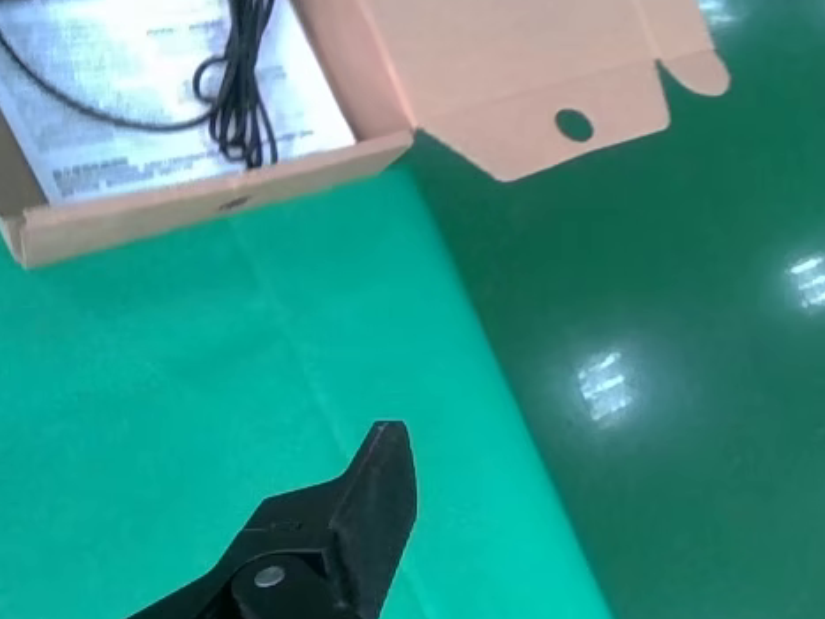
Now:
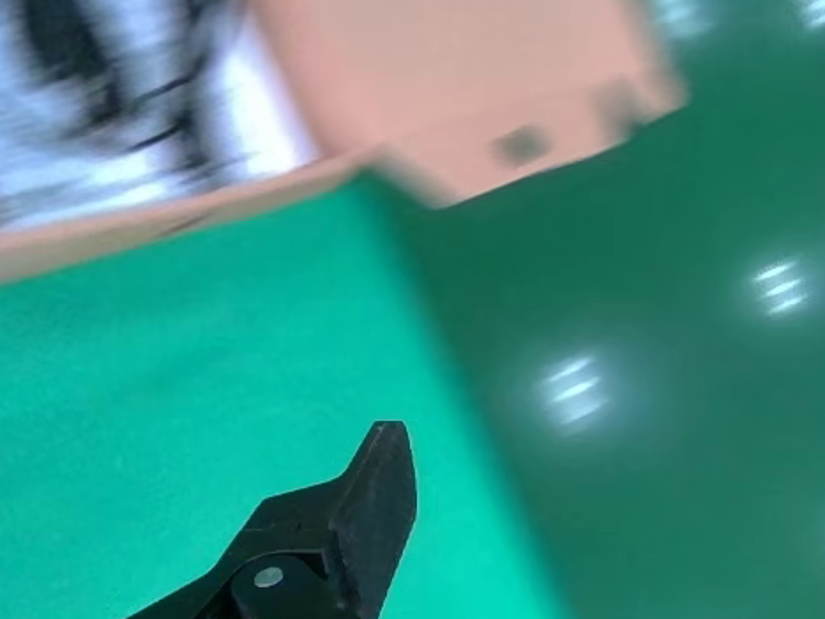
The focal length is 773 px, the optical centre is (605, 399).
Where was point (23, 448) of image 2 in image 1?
[71, 432]
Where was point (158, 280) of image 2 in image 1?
[203, 263]
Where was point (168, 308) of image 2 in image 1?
[213, 292]
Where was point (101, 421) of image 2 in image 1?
[147, 406]
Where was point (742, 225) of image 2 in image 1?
[785, 213]
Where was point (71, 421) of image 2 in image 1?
[118, 405]
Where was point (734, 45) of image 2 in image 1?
[777, 28]
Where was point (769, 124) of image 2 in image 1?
[812, 110]
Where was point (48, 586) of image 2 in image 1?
[95, 571]
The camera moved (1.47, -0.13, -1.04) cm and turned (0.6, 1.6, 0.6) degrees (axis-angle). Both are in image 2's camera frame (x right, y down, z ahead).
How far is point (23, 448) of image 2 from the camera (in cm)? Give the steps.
Same point in image 1: (71, 432)
Lens distortion: small
Without the rotation = (71, 432) rotated by (-0.6, -1.6, -0.6) degrees = (39, 447)
Parallax in x = 39 - 23 = 16 px
Pixels from centre = 39 - 605 = -566 px
Depth = (focal length * move right - pixels from centre * move ahead) / parallax = (773 * 1.47 - (-566) * (-1.04)) / 16 = (1136.31 - 588.64) / 16 = 547.67 / 16 = 34.2 cm
